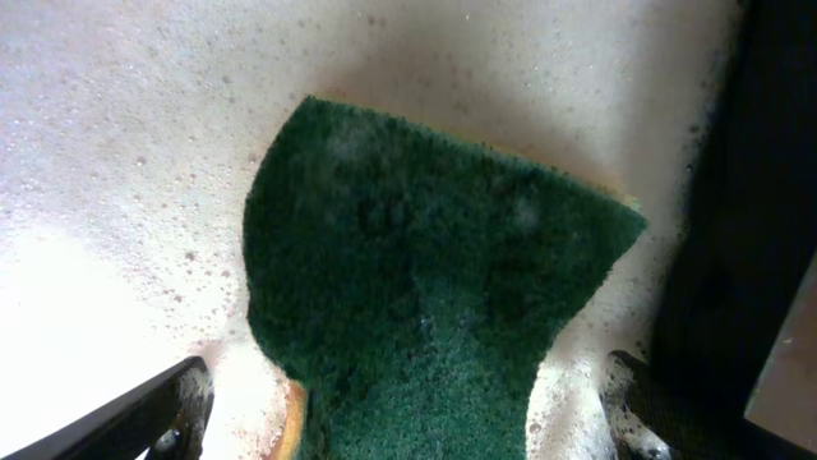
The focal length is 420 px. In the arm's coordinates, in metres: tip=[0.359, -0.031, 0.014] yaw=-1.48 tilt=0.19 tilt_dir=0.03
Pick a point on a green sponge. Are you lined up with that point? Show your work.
Green sponge: pixel (434, 294)
Where the gripper would land: (405, 377)
Offset right in the picture ≈ 0.005 m
Offset up in the picture ≈ 0.025 m
Picture right, in the arm's axes = (cos(yaw), sin(yaw)) = (cos(-1.48), sin(-1.48)) = (0.091, -0.996)
Picture up, in the arm's axes = (-sin(yaw), cos(yaw)) = (0.996, 0.091)
Move = offset right × picture right + offset up × picture up = 0.005 × (0.091, -0.996) + 0.025 × (0.996, 0.091) = (0.025, -0.003) m
Target = tip + move = (0.359, -0.031) + (0.025, -0.003) = (0.384, -0.034) m
Length of the move = √(0.025² + (-0.003)²) = 0.025 m
Lined up (within 0.02 m)? 0.025 ≥ 0.02, so no
